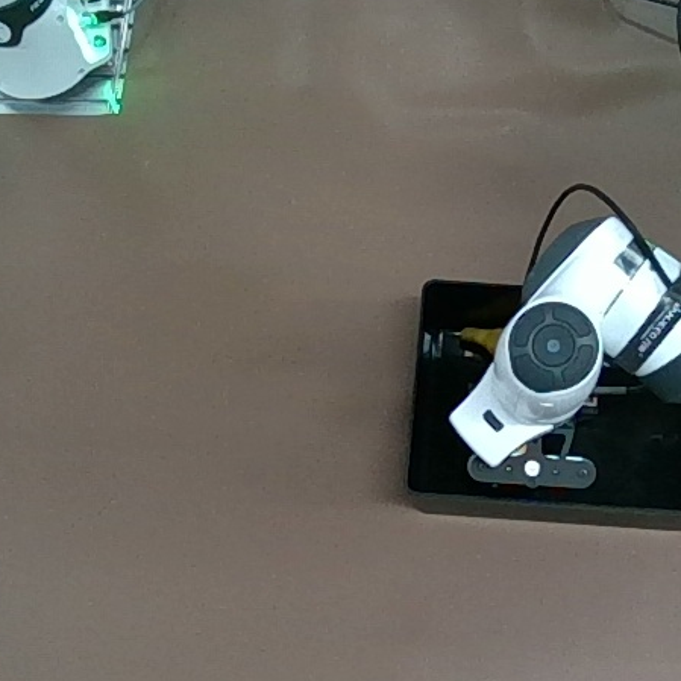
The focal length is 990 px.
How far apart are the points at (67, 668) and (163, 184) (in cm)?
59.1
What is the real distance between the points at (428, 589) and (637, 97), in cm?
68.7
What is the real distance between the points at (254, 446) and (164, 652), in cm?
24.4
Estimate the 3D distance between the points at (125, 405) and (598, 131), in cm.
67.2
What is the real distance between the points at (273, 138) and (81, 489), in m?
0.498
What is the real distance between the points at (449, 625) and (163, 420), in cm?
40.0
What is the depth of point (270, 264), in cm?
118.7
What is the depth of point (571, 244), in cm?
79.9
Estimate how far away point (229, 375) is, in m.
1.141
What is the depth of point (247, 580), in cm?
106.5
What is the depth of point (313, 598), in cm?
105.8
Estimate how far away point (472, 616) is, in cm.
105.6
